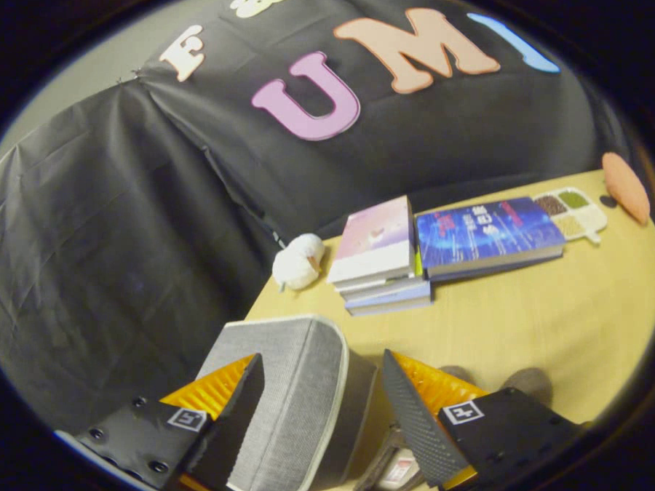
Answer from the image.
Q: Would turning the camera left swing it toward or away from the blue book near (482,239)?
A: away from
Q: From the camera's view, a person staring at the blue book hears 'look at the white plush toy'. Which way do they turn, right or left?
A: left
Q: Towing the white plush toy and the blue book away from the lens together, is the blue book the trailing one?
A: yes
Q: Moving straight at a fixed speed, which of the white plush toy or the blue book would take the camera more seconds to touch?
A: the white plush toy
